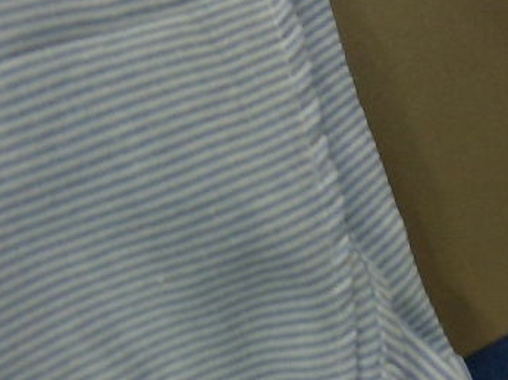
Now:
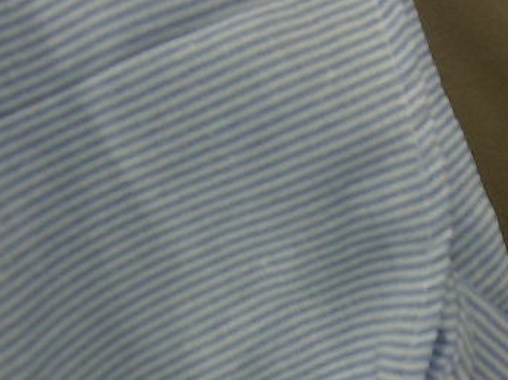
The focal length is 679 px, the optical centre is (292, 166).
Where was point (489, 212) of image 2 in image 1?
[398, 222]
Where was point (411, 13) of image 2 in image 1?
[326, 24]
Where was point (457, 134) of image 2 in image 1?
[368, 144]
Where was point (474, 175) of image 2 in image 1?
[385, 184]
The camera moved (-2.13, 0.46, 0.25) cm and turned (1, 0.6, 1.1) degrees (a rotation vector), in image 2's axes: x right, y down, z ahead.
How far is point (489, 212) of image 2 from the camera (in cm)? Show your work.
Same point in image 1: (398, 222)
Lens distortion: small
With the camera's turn undone = (398, 222) rotated by (-1, -0.6, -1.1) degrees = (392, 232)
Parallax in x = 392 − 489 = -97 px
Pixels from centre = 392 − 292 = 100 px
Depth = (focal length × move right − pixels from centre × move ahead) / parallax = (679 × (-2.13) − 100 × 0.25) / (-97) = (-1446.27 − 25) / (-97) = -1471.27 / (-97) = 15.2 cm
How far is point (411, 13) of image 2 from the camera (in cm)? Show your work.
Same point in image 1: (326, 24)
Lens distortion: small
With the camera's turn undone = (326, 24) rotated by (-1, -0.6, -1.1) degrees = (316, 36)
Parallax in x = 316 − 411 = -95 px
Pixels from centre = 316 − 292 = 24 px
Depth = (focal length × move right − pixels from centre × move ahead) / parallax = (679 × (-2.13) − 24 × 0.25) / (-95) = (-1446.27 − 6) / (-95) = -1452.27 / (-95) = 15.3 cm
